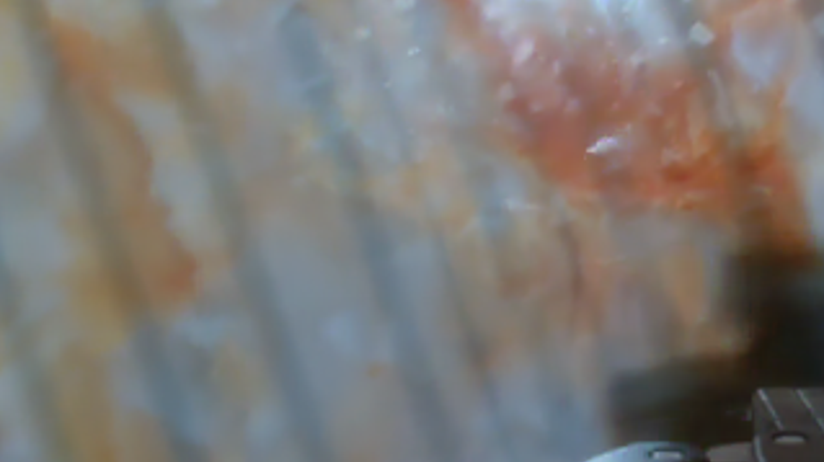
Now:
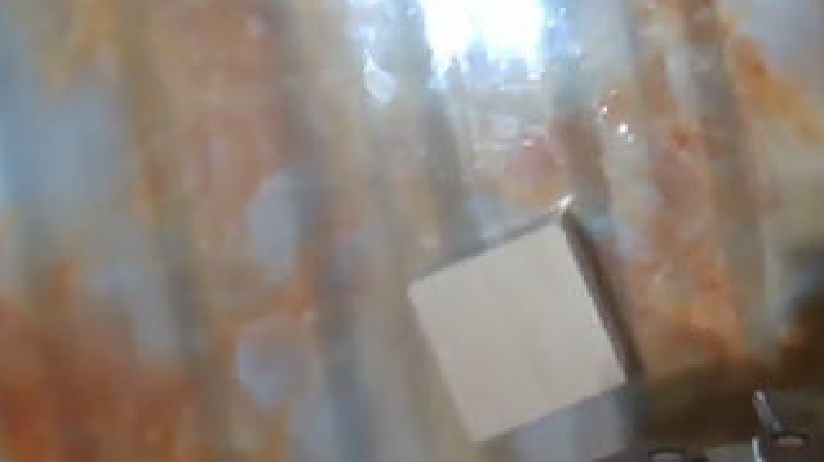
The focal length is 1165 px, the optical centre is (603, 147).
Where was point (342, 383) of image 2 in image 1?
out of view
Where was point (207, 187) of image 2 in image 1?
out of view
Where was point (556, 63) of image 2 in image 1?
out of view
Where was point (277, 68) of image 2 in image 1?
out of view
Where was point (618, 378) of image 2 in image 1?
out of view
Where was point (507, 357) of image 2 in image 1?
out of view
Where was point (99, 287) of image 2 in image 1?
out of view
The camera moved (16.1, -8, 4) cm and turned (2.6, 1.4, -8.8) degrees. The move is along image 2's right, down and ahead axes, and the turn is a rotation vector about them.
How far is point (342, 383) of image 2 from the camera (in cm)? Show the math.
Match in image 1: out of view, so can't triangulate
Depth: about 38.3 cm
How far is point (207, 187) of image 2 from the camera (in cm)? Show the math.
Match in image 1: out of view, so can't triangulate
Depth: about 38.1 cm
